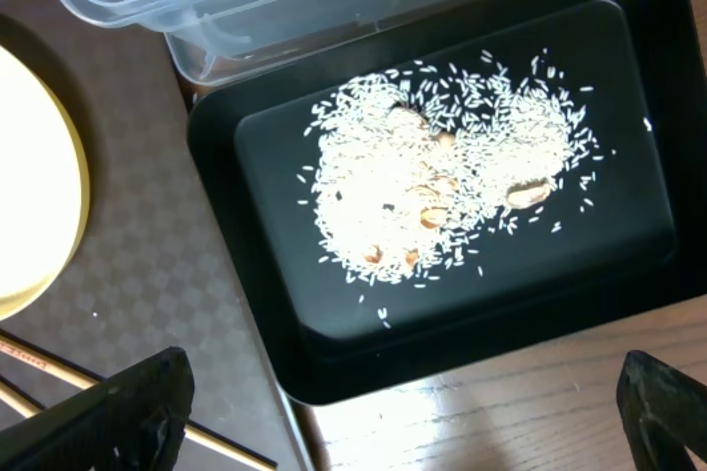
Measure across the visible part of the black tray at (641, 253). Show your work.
Physical size ≈ 19.1 cm
Opposite edges: (423, 20), (519, 347)
Size in the image = √((519 - 423)² + (347 - 20)²) = 341 px
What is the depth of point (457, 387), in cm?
29.2
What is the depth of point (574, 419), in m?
0.294
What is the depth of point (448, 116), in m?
0.264
